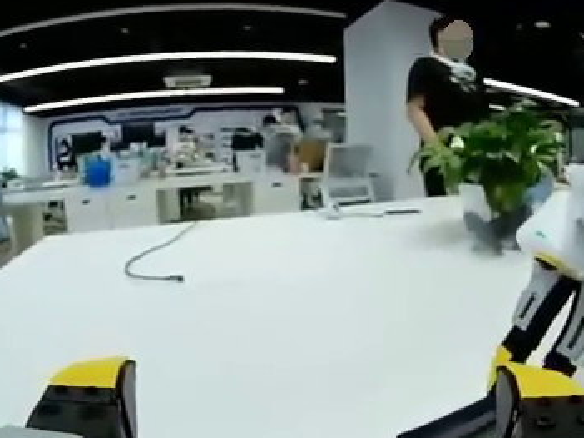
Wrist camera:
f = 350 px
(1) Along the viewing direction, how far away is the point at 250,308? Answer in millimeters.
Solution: approx. 501 mm
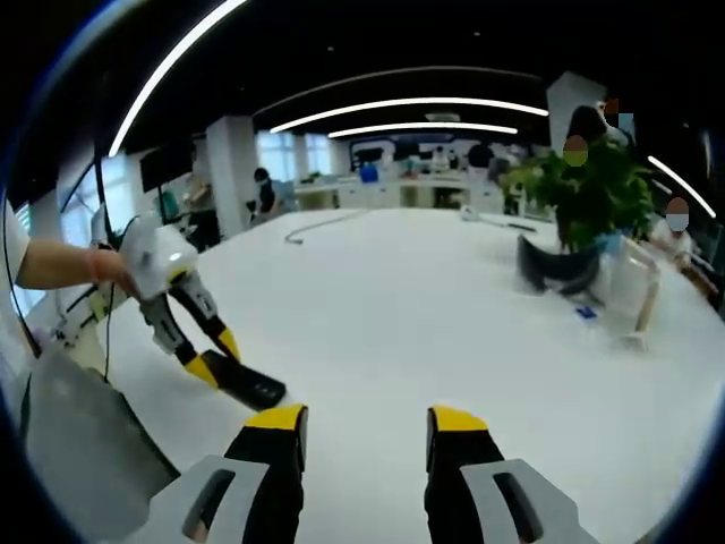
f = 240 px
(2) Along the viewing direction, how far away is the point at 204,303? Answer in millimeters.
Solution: approx. 242 mm
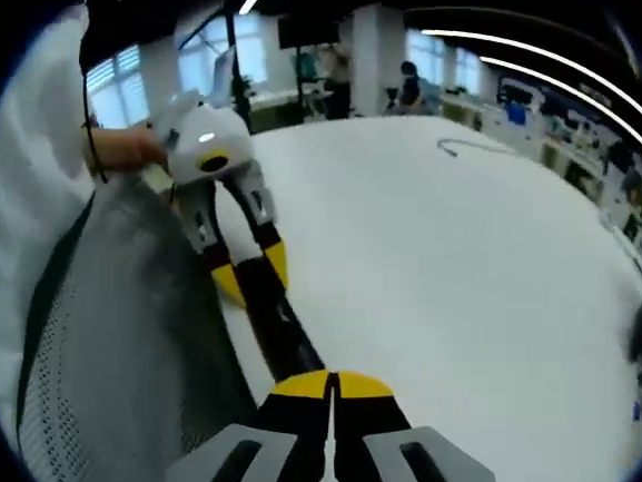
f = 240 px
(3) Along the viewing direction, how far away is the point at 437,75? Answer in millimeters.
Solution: approx. 3537 mm
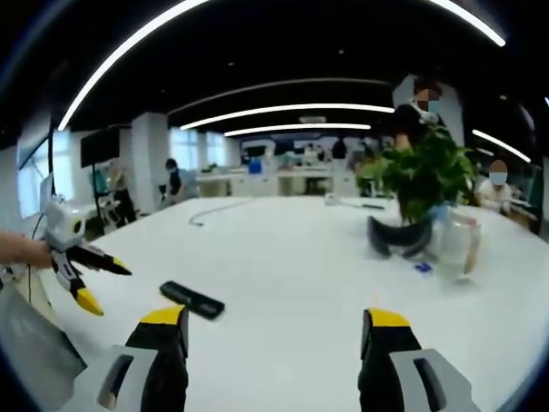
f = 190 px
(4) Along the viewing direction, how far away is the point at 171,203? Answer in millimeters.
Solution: approx. 2533 mm
